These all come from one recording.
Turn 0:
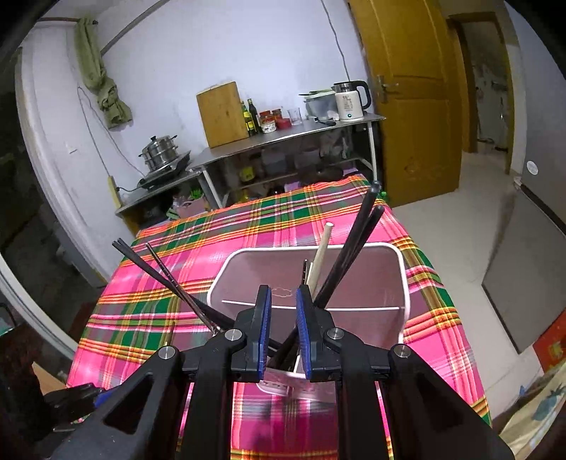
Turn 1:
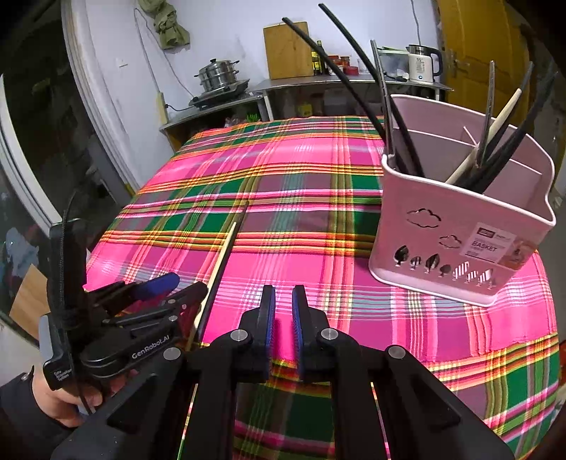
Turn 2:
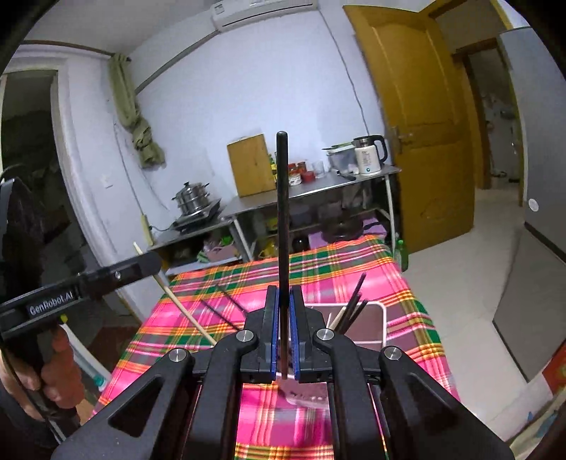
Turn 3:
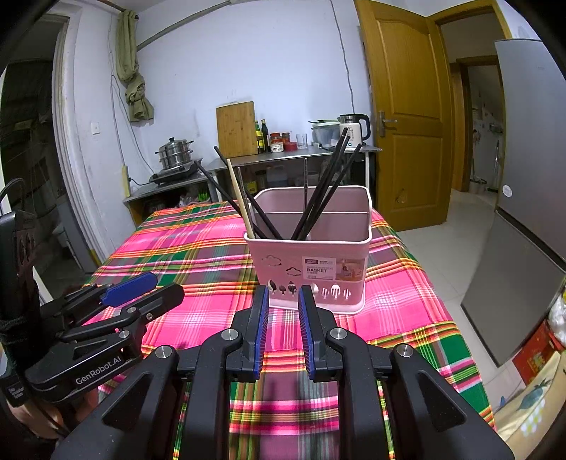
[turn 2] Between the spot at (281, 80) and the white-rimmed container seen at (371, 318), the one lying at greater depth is the spot at (281, 80).
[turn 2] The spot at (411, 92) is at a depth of 1.015 m.
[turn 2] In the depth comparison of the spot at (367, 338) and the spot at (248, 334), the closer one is the spot at (248, 334).
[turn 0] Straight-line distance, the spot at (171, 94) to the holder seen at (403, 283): 1.776 m.
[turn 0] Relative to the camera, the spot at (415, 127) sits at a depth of 1.128 m.
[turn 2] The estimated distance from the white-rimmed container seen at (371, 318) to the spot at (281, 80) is 1.707 m.
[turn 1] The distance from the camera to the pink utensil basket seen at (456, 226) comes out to 0.106 m.
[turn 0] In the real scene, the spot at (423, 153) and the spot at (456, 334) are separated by 1.526 m, point to point.
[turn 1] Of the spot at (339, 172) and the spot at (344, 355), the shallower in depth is the spot at (344, 355).
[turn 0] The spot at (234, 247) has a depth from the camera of 0.435 m.
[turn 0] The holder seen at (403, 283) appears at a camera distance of 0.123 m.
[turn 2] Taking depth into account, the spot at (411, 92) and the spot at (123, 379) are 1.953 m apart.
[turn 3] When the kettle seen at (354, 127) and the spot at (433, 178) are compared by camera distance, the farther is the spot at (433, 178).
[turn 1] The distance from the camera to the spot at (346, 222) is 0.236 m.
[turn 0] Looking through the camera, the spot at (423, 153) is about 1.240 m away.
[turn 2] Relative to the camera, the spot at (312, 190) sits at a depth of 1.275 m.
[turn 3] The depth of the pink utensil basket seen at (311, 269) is 0.246 m.
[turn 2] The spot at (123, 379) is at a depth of 0.350 m.
